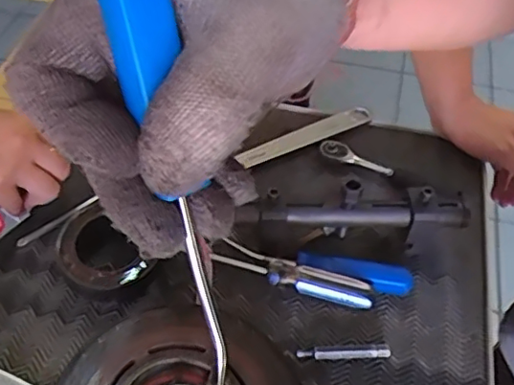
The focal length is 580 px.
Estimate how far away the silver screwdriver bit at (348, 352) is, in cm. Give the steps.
Edges: (294, 355), (391, 351)
Physical size: about 7.9 cm
Apparent size = sqrt((391 - 294)^2 + (355 - 351)^2) = 97 px
Depth = focal length * physical size / apparent size = 580 * 7.9 / 97 = 47.2 cm
